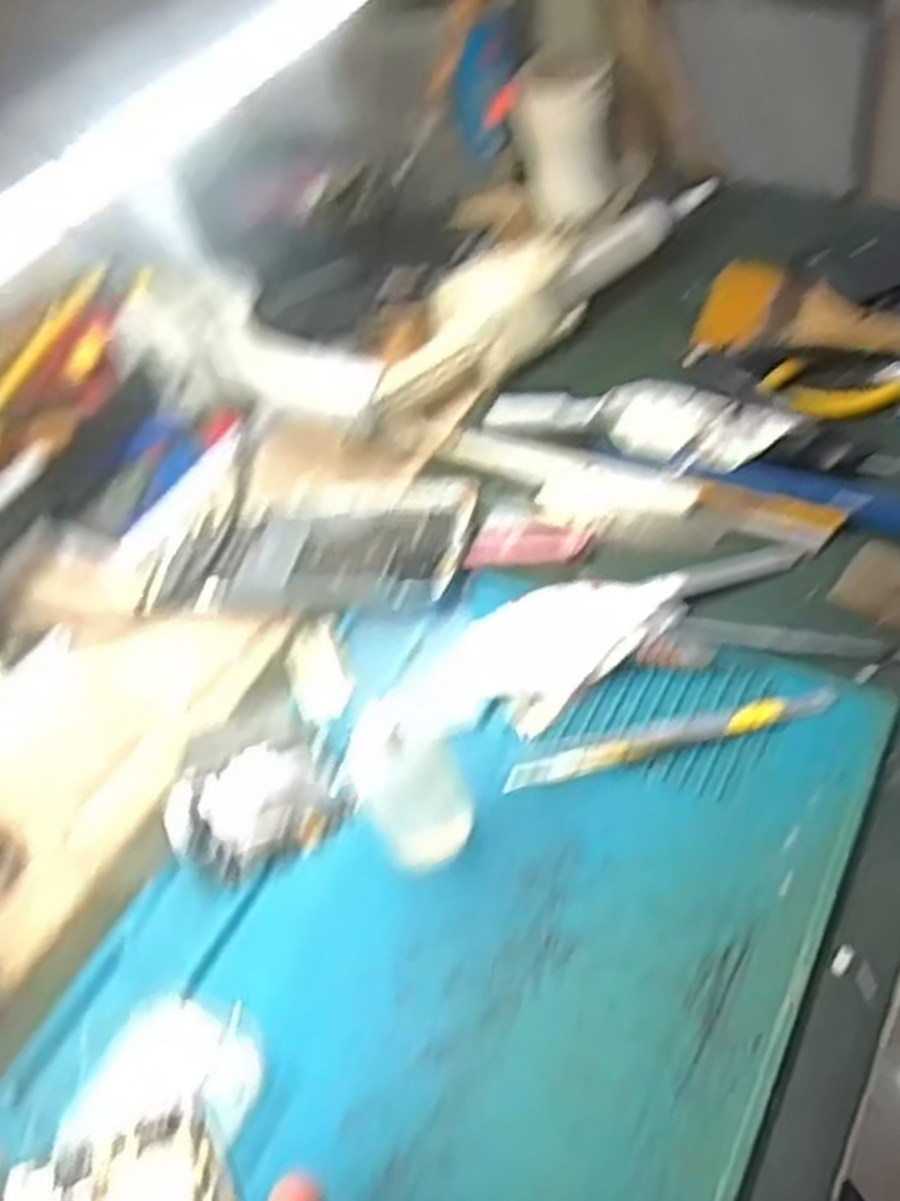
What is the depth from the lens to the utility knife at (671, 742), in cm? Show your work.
Edges: (506, 782), (834, 695)
Actual span parallel to the image plane ≈ 14.0 cm
Apparent span = √((834 - 506)² + (782 - 695)²) = 339 px
Focal length ≈ 1060 px
Depth = focal length × actual span / apparent span = 1060 × 14.0 / 339 = 43.8 cm
